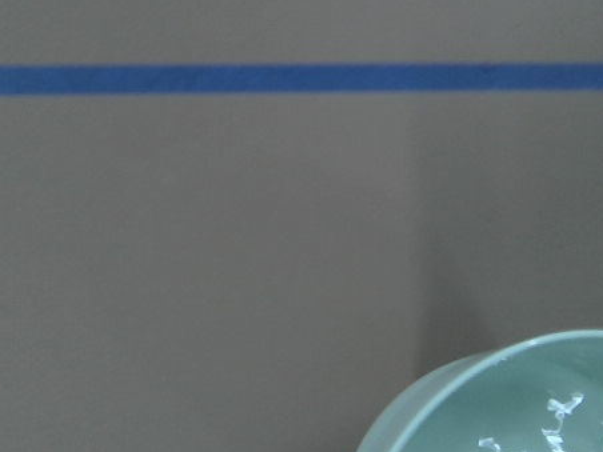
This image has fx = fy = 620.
Compute the depth of pixel (x=447, y=171) in camera coordinates. Answer in mm. Just the number.
Answer: 236
How far does the camera sit from pixel (x=366, y=324), in mm? Just the number.
Answer: 232
Estimate how far pixel (x=71, y=131) lies from pixel (x=447, y=171) in the physical scene. Answer in mm. Just the number.
Answer: 139
Pixel (x=440, y=174) is how far from pixel (x=366, y=324), in mm? Just the number.
Answer: 64
